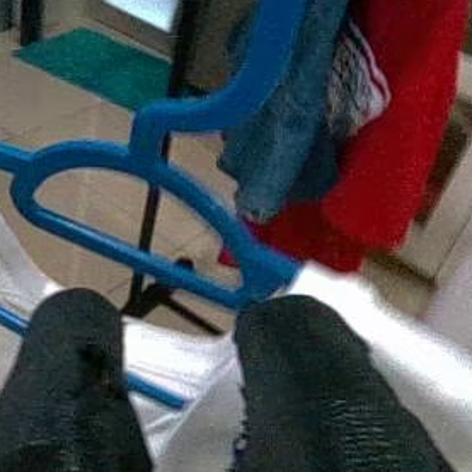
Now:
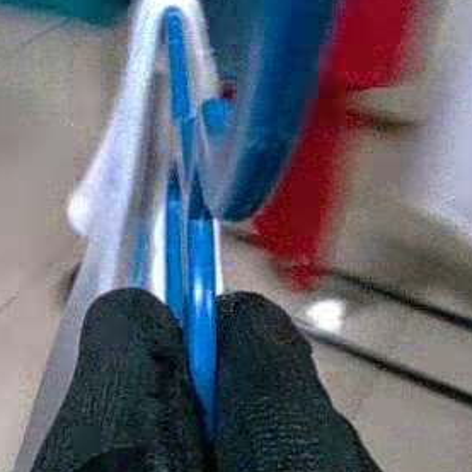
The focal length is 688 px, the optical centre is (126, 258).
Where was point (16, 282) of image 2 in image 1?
hidden
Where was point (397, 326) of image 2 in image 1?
hidden
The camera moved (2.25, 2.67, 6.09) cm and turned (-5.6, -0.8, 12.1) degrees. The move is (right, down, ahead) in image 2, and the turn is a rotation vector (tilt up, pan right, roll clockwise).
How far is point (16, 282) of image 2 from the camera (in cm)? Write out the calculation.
In image 1: hidden, so can't triangulate
Depth by eye ~ 115.9 cm
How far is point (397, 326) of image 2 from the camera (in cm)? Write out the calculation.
In image 1: hidden, so can't triangulate
Depth by eye ~ 108.2 cm
